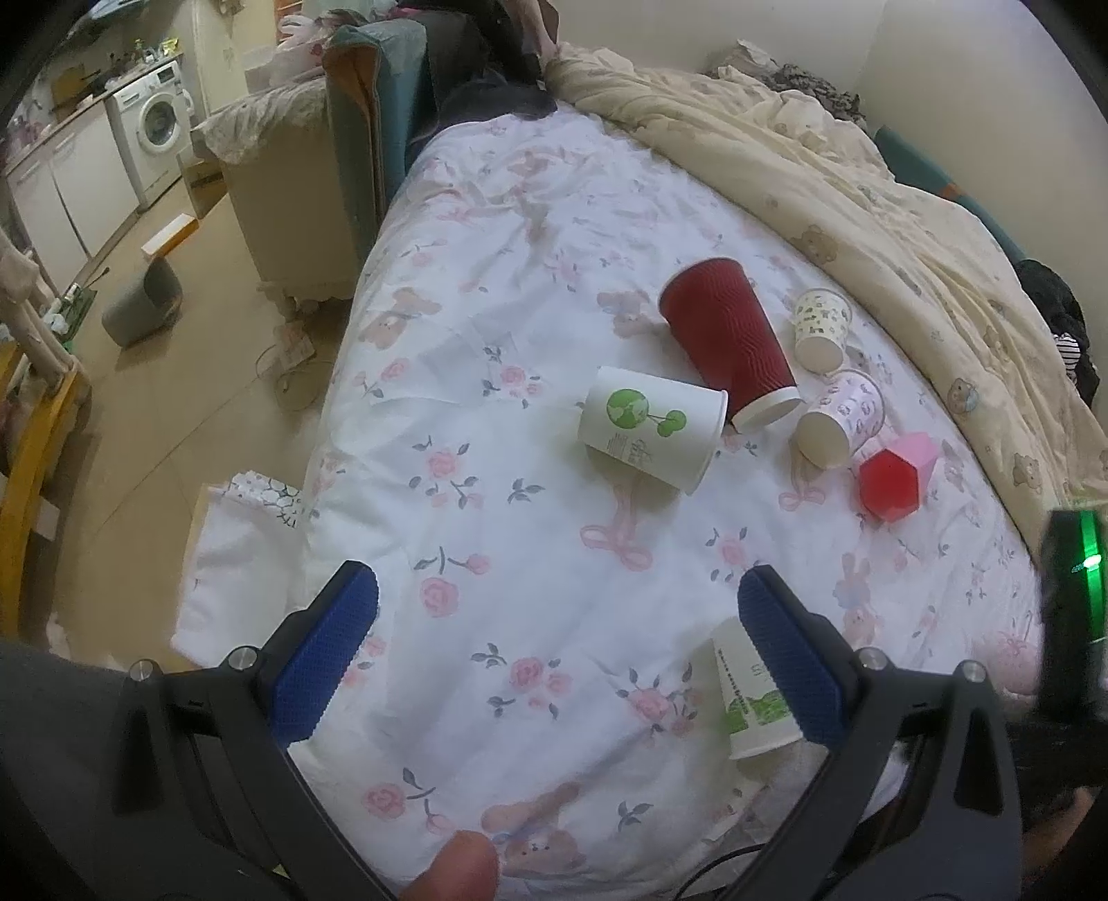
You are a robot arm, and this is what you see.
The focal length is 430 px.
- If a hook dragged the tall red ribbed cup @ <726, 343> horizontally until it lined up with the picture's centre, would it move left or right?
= left
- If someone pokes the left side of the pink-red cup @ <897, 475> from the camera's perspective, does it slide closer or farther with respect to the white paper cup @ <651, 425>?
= farther
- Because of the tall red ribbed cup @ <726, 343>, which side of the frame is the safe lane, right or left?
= left
